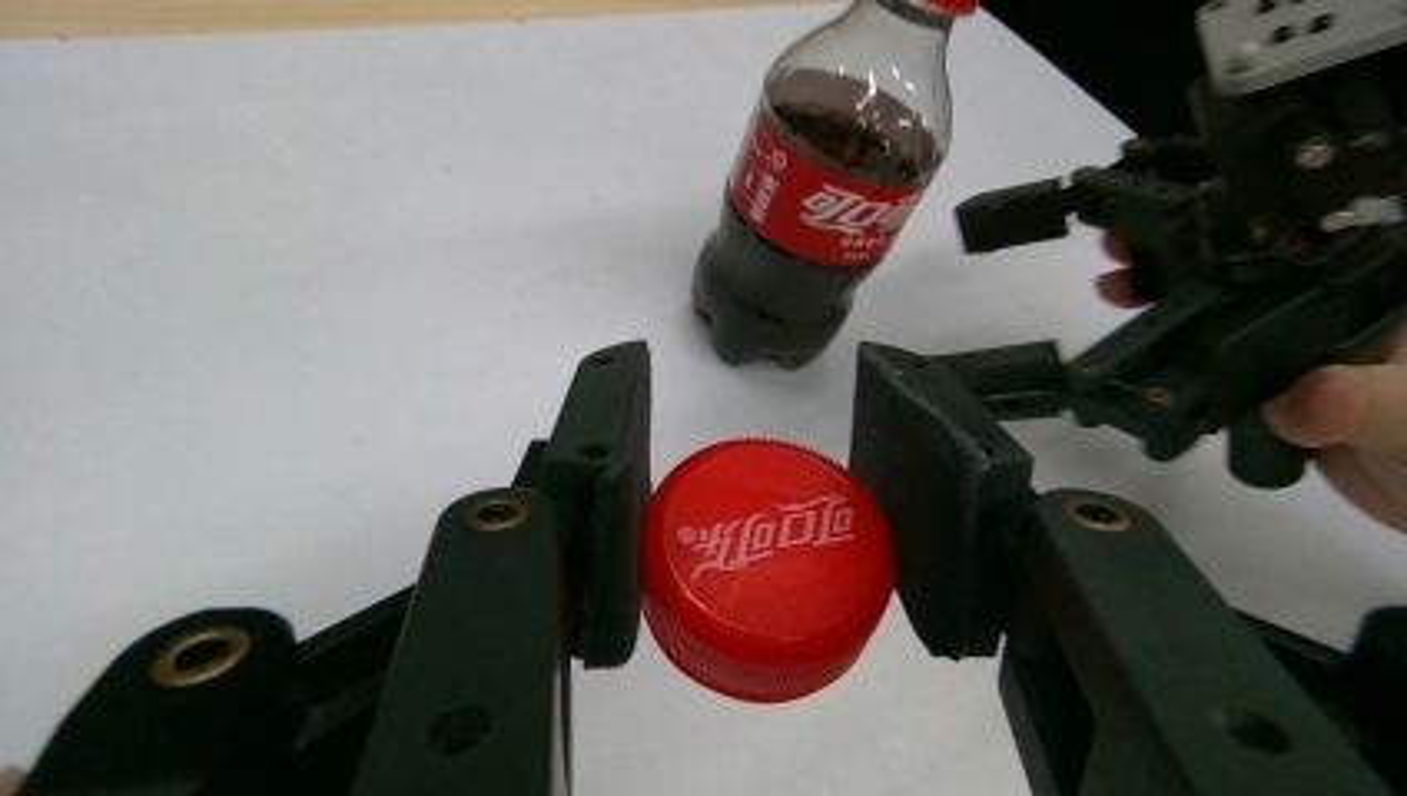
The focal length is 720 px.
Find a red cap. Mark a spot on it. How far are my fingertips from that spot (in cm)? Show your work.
Where the fingertips would meet: pixel (769, 439), depth: about 11.2 cm
Red cap: pixel (764, 568), depth: about 8.5 cm
Ahead = object depth - fingertip depth = 8.5 - 11.2 = -2.7 cm
Right of the fingertips: about -0.3 cm
Down from the fingertips: about 1.4 cm
Distance = sqrt(ahead^2 + right^2 + down^2) = sqrt((-2.7)^2 + (-0.3)^2 + 1.4^2) = 3.1 cm
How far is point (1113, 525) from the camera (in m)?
0.071
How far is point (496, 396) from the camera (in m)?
0.245
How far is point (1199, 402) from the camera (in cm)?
19.7
